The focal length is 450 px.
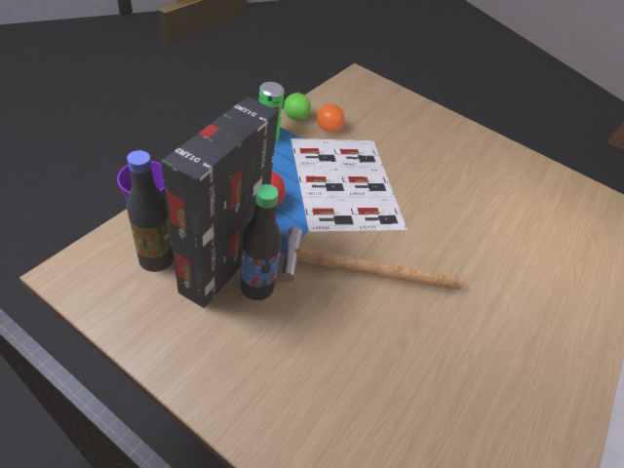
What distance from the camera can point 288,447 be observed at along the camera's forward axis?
0.628 m

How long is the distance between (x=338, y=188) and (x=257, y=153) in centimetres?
36.7

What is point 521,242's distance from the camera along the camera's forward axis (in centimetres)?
96.9

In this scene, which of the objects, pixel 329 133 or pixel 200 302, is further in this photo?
pixel 329 133

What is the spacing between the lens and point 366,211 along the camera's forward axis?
959mm

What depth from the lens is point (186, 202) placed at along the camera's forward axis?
0.573 metres

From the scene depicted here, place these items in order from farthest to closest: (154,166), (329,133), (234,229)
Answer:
(329,133)
(154,166)
(234,229)

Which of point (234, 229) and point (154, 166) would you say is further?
point (154, 166)

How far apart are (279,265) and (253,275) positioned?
11.5 cm

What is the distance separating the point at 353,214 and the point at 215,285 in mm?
341

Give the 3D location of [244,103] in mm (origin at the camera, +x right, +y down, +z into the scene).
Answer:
(-97, -187, 647)

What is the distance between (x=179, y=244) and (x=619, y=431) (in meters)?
0.719

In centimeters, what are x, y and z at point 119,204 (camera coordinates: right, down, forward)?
(-82.8, -12.8, 193.3)

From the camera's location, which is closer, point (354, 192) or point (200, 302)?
point (200, 302)

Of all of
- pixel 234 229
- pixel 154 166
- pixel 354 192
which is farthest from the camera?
pixel 354 192

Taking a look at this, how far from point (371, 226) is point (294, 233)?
6.93 inches

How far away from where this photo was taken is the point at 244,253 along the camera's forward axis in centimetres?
70.0

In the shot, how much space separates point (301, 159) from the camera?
1.039 m

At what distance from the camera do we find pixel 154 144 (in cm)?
221.6

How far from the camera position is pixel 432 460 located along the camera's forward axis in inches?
25.41

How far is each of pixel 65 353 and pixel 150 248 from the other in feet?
3.282

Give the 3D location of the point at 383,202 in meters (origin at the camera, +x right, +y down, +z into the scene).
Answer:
(0.157, -0.069, 0.986)

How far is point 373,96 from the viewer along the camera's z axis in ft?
4.163
